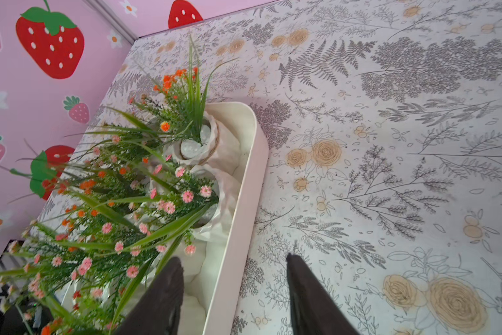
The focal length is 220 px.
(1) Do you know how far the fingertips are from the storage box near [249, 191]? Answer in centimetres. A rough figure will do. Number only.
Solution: 19
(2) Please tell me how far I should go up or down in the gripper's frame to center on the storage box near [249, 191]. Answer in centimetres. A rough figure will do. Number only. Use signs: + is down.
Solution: 9
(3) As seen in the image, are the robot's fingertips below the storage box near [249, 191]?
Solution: yes
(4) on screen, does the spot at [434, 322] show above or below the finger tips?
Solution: below
